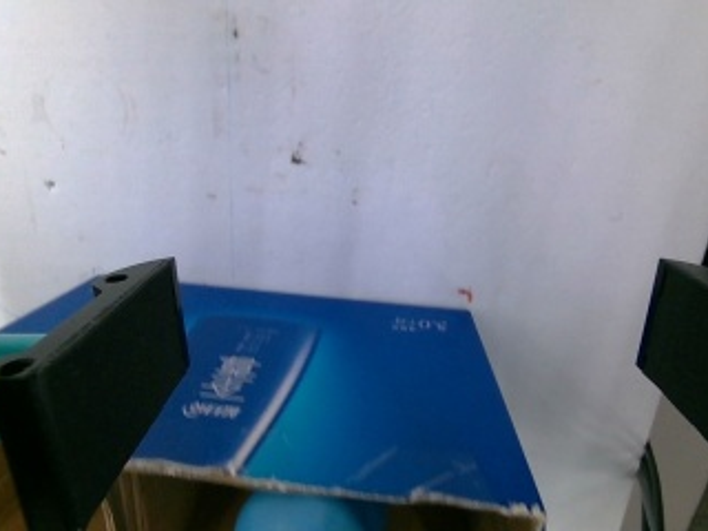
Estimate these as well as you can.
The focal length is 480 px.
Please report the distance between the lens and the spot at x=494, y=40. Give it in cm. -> The camera is 26.2 centimeters from the spot at x=494, y=40.
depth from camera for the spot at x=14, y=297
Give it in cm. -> Somewhere near 32.6 centimeters.
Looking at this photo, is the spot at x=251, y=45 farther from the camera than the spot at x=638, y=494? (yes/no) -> no
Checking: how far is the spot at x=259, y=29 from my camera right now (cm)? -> That's 26.7 centimeters.
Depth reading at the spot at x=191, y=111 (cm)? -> That's 28.2 centimeters.
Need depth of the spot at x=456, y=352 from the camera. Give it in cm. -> Estimated at 25.7 centimeters.
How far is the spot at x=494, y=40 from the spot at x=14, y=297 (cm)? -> Just about 34.3 centimeters.
